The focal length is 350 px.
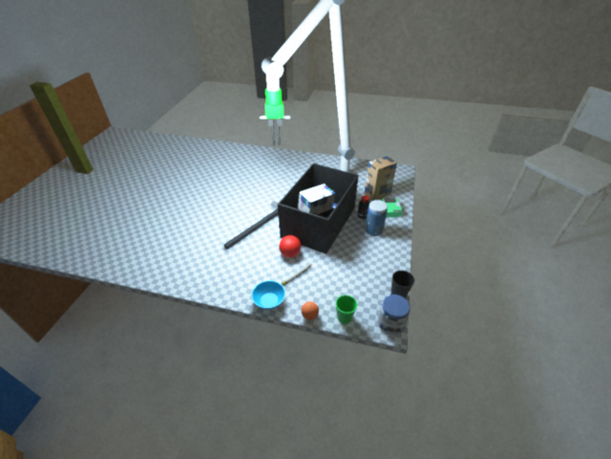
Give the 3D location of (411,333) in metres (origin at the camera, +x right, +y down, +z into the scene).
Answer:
(0.569, 0.553, 1.853)

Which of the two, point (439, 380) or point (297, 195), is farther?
point (439, 380)

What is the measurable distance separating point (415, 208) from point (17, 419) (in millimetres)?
2550

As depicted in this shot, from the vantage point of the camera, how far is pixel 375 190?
58.32 inches

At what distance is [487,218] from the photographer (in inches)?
99.43

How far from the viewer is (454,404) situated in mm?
1587

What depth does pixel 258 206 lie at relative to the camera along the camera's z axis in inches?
59.16

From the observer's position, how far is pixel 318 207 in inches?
50.61

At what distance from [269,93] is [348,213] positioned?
55.1 cm

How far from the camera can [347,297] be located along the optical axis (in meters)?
1.069

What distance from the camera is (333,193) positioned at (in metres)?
1.291

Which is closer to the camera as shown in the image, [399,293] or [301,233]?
[399,293]

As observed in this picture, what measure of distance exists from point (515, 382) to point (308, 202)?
1356 millimetres

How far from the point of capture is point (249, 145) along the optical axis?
73.97 inches

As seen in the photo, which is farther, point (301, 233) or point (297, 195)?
point (297, 195)

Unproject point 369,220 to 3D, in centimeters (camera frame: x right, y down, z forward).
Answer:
(24.5, -3.4, 131.8)

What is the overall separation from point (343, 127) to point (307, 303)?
2.530 ft
